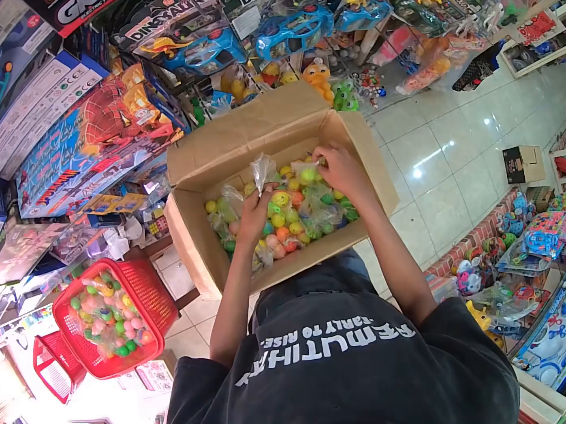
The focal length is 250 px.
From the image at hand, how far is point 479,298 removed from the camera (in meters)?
0.878

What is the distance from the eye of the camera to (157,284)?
672 mm

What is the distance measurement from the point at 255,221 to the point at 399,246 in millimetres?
274

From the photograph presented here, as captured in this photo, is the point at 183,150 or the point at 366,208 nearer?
the point at 366,208

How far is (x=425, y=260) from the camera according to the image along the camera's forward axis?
1.441m

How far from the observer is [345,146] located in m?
0.535

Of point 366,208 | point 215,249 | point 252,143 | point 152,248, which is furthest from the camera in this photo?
point 152,248

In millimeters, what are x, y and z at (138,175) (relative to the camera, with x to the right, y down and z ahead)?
(-484, -123, 727)

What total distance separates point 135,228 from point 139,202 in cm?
54.9

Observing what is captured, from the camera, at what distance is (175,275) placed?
4.737ft

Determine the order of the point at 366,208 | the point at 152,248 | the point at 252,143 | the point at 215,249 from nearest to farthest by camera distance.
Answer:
the point at 366,208 → the point at 252,143 → the point at 215,249 → the point at 152,248

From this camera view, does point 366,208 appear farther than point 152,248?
No

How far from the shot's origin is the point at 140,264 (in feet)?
2.112

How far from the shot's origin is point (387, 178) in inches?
22.82

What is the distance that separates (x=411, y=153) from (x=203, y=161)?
4.511ft

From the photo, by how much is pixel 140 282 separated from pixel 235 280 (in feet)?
1.107

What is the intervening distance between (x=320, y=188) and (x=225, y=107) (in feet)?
1.211

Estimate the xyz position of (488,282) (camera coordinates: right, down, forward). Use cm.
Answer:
(159.3, 53.8, 139.0)

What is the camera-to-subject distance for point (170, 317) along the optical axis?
65.5cm

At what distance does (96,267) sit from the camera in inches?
19.96

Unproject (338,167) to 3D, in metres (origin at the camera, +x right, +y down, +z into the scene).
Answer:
(0.104, -0.086, 0.464)

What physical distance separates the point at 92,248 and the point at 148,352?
3.324 feet
